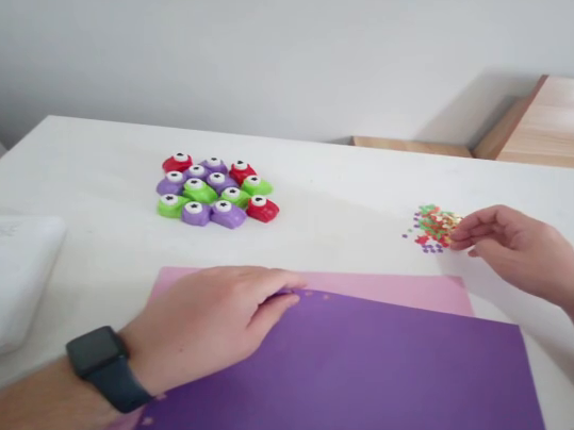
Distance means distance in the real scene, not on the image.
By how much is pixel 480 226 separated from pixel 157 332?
31.6cm

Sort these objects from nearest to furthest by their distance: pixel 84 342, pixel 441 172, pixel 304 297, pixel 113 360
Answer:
pixel 113 360 → pixel 84 342 → pixel 304 297 → pixel 441 172

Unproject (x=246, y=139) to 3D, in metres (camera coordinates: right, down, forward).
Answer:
(-0.055, -0.146, 0.500)

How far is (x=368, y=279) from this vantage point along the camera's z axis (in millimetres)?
327

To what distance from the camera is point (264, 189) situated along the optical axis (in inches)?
15.92

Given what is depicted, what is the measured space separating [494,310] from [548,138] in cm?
88.8

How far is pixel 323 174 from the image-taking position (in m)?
0.454

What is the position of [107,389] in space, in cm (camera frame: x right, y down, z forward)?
(-9.5, 12.4, 19.2)

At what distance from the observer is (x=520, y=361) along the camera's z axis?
26.8 centimetres

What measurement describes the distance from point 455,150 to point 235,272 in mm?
1014

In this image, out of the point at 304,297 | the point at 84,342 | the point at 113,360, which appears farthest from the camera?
the point at 304,297

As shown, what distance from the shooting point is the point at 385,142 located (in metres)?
1.024

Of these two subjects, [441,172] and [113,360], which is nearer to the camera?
[113,360]

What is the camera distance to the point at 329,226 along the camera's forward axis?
1.254 feet

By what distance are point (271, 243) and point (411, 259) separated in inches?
6.10

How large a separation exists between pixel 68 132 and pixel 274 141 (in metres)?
0.258

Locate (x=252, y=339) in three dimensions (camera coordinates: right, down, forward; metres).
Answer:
(-0.024, 0.119, 0.244)

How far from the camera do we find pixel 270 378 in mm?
255

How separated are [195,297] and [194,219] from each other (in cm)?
15.0

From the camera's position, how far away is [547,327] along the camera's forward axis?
0.292m

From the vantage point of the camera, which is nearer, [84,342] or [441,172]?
[84,342]

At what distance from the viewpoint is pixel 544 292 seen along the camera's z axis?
0.819 ft

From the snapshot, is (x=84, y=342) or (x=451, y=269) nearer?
(x=84, y=342)
